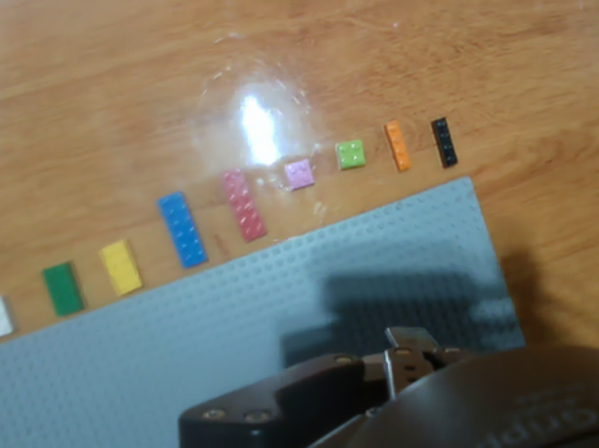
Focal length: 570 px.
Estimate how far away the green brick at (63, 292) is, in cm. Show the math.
Actual size ~ 3.2 cm
Opposite edges: (55, 267), (71, 313)
Size in the image = sqrt((71 - 55)**2 + (313 - 267)**2) = 49 px
Depth = focal length * actual size / size in the image = 570 * 3.2 / 49 = 37.2 cm
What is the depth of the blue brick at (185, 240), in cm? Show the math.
Actual size ~ 4.8 cm
Opposite edges: (169, 196), (195, 264)
Size in the image = sqrt((195 - 169)**2 + (264 - 196)**2) = 73 px
Depth = focal length * actual size / size in the image = 570 * 4.8 / 73 = 37.5 cm
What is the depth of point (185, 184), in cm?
38.0
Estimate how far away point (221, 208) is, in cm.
38.2
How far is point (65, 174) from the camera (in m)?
0.38
